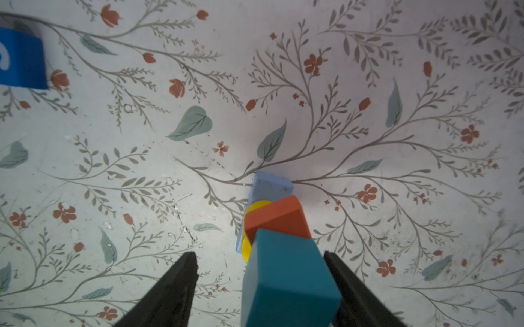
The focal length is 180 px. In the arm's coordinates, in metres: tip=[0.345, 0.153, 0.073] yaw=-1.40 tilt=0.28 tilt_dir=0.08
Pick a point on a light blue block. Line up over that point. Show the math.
Light blue block: pixel (271, 185)
Spot straight below the gripper: (256, 210)
Offset right in the image ≈ 0.010 m
Offset up in the image ≈ 0.025 m
Image right, in the arm's axes = (cos(yaw), sin(yaw)) = (cos(-1.40), sin(-1.40)) = (0.170, -0.985)
Image up, in the arm's axes = (-sin(yaw), cos(yaw)) = (0.985, 0.170)
Move = offset right × image right + offset up × image up = 0.010 × (0.170, -0.985) + 0.025 × (0.985, 0.170) = (0.026, -0.006) m
Goal = tip + move = (0.345, 0.153) + (0.026, -0.006) = (0.371, 0.147) m
Distance to move = √(0.026² + (-0.006)²) = 0.027 m
Lined up to begin with (within 0.02 m)? 0.027 ≥ 0.02, so no
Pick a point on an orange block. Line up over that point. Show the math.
Orange block: pixel (276, 218)
Spot straight below the gripper: (256, 210)
Offset right in the image ≈ 0.008 m
Offset up in the image ≈ 0.025 m (as if seen from straight overhead; perspective puts the point's pixel below the landing spot)
Image right, in the arm's axes = (cos(yaw), sin(yaw)) = (cos(-1.40), sin(-1.40)) = (0.170, -0.985)
Image up, in the arm's axes = (-sin(yaw), cos(yaw)) = (0.985, 0.170)
Move = offset right × image right + offset up × image up = 0.008 × (0.170, -0.985) + 0.025 × (0.985, 0.170) = (0.026, -0.004) m
Goal = tip + move = (0.345, 0.153) + (0.026, -0.004) = (0.371, 0.149) m
Distance to move = √(0.026² + (-0.004)²) = 0.026 m
Lined up to begin with (within 0.02 m)? 0.026 ≥ 0.02, so no
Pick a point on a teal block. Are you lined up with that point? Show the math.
Teal block: pixel (286, 277)
Spot straight below the gripper: (256, 210)
Offset right in the image ≈ 0.008 m
Offset up in the image ≈ 0.018 m (as if seen from straight overhead; perspective puts the point's pixel below the landing spot)
Image right, in the arm's axes = (cos(yaw), sin(yaw)) = (cos(-1.40), sin(-1.40)) = (0.170, -0.985)
Image up, in the arm's axes = (-sin(yaw), cos(yaw)) = (0.985, 0.170)
Move = offset right × image right + offset up × image up = 0.008 × (0.170, -0.985) + 0.018 × (0.985, 0.170) = (0.019, -0.005) m
Goal = tip + move = (0.345, 0.153) + (0.019, -0.005) = (0.364, 0.148) m
Distance to move = √(0.019² + (-0.005)²) = 0.01965 m
Lined up (within 0.02 m)? 0.01965 < 0.02, so yes
